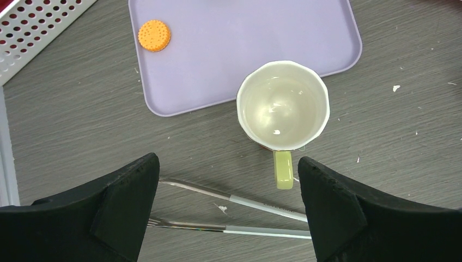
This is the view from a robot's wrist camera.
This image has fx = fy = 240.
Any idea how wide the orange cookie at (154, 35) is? Approximately 0.049 meters.
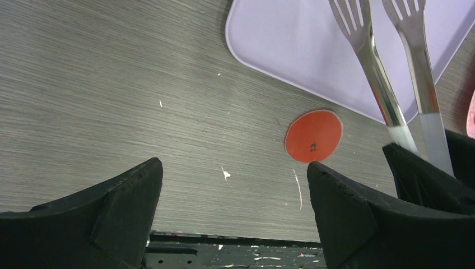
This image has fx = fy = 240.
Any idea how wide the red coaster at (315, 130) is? Approximately 0.083 meters.
